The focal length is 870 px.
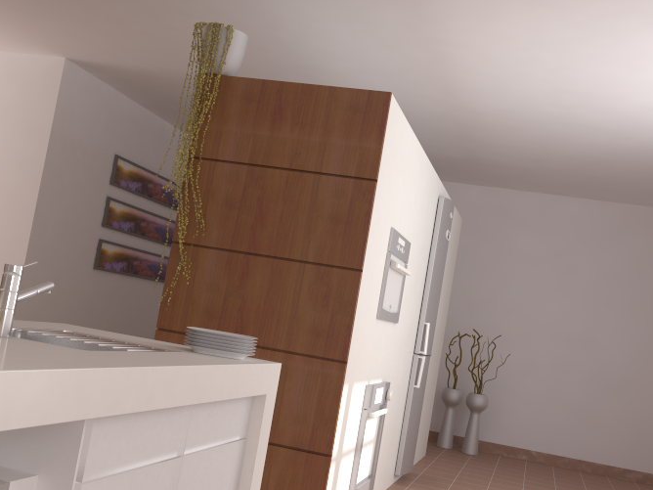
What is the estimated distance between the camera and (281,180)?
3.89m

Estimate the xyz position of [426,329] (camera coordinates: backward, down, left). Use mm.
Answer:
(-5659, 550, -655)

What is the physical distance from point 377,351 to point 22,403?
3052mm

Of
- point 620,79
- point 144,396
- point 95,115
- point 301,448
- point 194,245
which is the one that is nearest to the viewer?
point 144,396

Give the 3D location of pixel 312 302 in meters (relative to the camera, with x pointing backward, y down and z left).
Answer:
(-3.78, 0.25, 0.06)

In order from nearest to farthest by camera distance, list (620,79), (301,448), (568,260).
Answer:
(301,448) < (620,79) < (568,260)

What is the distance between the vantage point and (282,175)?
12.8 ft

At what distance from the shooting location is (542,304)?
8.13m

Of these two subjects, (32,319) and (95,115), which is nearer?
(32,319)

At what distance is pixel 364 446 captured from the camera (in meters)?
4.34

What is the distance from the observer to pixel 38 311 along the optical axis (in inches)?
250

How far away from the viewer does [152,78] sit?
6.39 metres

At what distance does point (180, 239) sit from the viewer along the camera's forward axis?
13.0 feet

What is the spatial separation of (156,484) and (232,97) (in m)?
2.25

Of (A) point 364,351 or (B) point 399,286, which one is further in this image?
(B) point 399,286

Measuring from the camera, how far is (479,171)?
774cm

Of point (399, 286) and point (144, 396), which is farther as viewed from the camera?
point (399, 286)

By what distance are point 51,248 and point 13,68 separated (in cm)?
133

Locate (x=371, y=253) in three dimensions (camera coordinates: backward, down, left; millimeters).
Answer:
(-3908, 40, -205)

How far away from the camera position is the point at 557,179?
750 centimetres

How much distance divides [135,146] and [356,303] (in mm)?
4199

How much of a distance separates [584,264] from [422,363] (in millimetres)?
3085

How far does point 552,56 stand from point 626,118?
1134 millimetres
